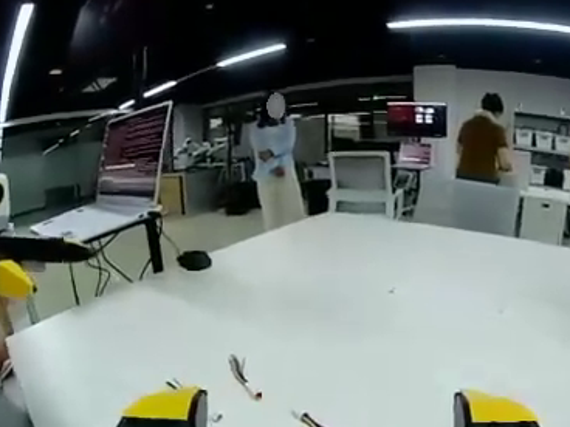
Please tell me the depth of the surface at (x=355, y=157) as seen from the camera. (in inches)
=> 89.8
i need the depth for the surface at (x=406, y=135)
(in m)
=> 3.147
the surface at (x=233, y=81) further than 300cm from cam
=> Yes
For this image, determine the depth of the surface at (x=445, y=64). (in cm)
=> 469.5
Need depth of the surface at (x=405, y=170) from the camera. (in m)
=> 3.105
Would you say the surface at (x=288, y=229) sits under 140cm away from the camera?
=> Yes
